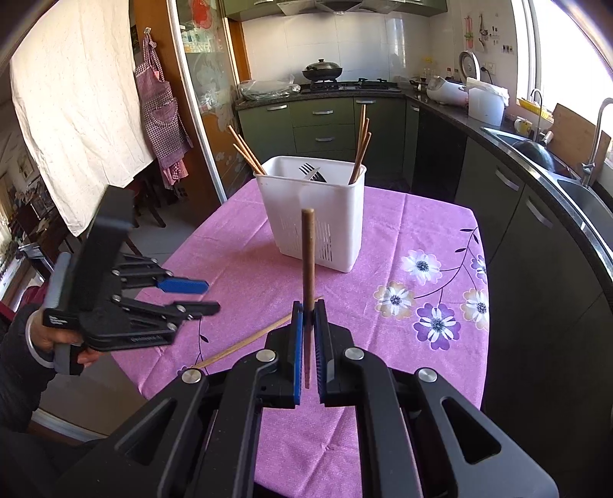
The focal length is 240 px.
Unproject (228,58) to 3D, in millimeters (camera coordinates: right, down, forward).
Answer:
(-594, -1528, 1315)

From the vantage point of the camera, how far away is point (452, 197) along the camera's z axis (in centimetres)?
98.6

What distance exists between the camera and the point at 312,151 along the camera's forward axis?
1.764m

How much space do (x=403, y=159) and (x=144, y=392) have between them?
205.7 centimetres

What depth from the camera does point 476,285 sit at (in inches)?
12.02

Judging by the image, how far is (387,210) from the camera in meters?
0.466

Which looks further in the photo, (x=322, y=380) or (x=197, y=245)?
(x=197, y=245)

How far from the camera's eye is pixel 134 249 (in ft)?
5.194

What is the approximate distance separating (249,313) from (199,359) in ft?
0.337

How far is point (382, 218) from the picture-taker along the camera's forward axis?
44.8cm

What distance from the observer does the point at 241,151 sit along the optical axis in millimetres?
276

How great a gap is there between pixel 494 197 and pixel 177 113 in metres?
1.588

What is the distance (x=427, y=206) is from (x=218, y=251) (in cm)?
45.0

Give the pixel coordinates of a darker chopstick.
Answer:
(307, 253)

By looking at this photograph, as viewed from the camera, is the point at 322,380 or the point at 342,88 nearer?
the point at 322,380

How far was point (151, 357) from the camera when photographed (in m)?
0.289

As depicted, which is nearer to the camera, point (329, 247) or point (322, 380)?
point (322, 380)

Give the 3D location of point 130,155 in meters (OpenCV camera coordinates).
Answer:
(-0.934, -0.523, 0.933)
